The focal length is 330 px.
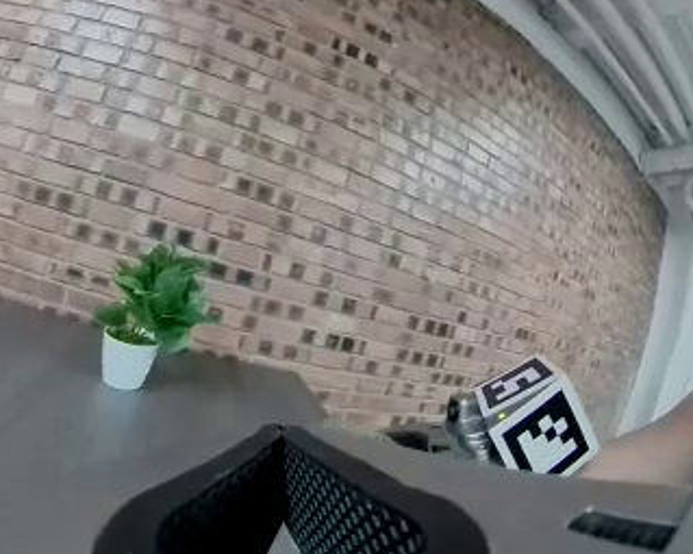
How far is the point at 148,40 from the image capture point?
0.65 meters

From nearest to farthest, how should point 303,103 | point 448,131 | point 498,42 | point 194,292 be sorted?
1. point 194,292
2. point 303,103
3. point 448,131
4. point 498,42

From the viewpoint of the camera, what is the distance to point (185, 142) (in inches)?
29.18

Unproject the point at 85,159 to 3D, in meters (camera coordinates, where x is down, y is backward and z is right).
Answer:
(-0.295, -0.632, -0.650)

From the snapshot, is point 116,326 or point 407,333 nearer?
point 116,326

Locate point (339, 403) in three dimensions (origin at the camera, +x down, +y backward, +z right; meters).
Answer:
(0.412, -1.047, -0.014)

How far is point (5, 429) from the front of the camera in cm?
25.9

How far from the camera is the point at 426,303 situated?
3.750 feet

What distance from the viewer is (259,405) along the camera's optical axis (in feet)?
2.19

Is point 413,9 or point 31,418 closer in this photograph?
point 31,418

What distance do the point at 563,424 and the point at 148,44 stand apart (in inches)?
42.52

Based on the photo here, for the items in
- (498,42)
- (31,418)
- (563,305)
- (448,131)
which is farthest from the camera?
(563,305)

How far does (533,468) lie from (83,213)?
3.101ft

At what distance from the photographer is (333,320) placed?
3.265 ft

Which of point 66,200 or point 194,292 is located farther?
point 66,200

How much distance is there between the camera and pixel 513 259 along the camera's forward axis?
1327 millimetres

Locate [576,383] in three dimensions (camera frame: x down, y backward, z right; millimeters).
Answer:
(627, -1751, 1359)

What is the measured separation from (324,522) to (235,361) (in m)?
0.87

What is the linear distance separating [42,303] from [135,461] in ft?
1.98

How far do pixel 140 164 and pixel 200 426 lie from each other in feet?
2.13

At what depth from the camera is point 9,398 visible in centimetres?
30.8

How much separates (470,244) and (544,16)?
1.37 metres

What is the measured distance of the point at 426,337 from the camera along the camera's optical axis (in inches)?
45.84
